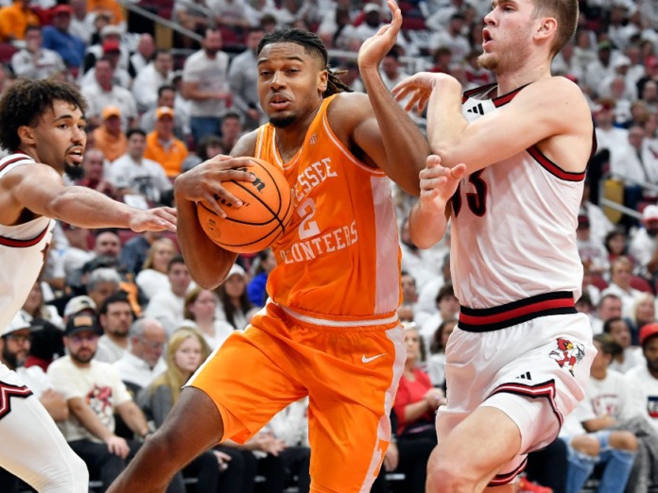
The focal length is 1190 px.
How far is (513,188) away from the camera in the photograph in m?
4.43

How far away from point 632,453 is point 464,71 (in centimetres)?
898

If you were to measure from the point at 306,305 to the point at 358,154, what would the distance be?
66cm

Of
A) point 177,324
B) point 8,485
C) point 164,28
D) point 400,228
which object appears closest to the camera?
point 8,485

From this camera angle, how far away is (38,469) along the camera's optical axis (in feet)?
16.1

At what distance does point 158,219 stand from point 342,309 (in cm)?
87

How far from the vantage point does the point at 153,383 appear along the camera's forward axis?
8689mm

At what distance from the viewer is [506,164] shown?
14.6ft

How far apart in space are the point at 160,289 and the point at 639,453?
4271 millimetres

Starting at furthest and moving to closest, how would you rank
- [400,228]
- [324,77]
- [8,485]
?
[400,228], [8,485], [324,77]

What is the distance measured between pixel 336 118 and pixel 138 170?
779 centimetres

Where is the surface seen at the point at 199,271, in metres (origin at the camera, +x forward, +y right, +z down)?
(4.90, -0.53, 0.10)

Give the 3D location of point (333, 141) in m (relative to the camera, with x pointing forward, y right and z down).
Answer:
(4.82, 0.02, -0.43)

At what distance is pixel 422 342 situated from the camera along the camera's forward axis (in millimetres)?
9934

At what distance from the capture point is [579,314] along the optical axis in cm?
448

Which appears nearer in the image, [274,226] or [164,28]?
[274,226]

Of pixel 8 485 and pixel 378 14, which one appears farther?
pixel 378 14

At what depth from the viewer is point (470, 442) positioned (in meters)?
4.04

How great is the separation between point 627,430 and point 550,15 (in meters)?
5.97

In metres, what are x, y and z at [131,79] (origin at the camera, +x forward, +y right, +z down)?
(14.67, -2.44, -2.07)

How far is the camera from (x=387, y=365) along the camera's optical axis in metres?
4.96

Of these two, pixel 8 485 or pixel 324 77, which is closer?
pixel 324 77

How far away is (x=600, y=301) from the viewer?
38.8 feet
